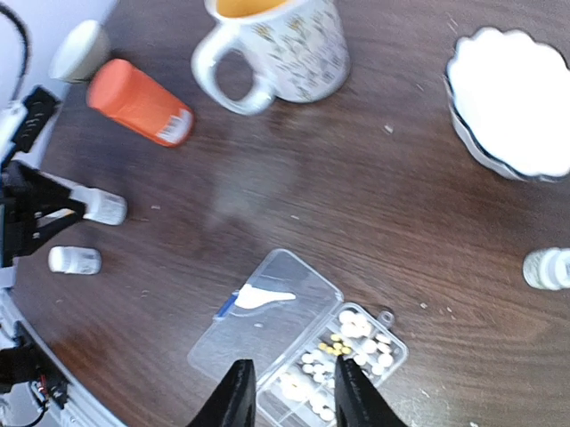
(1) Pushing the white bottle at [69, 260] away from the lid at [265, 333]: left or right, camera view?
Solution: left
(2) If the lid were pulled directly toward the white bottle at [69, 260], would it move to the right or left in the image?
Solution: left
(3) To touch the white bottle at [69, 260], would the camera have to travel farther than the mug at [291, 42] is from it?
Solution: yes
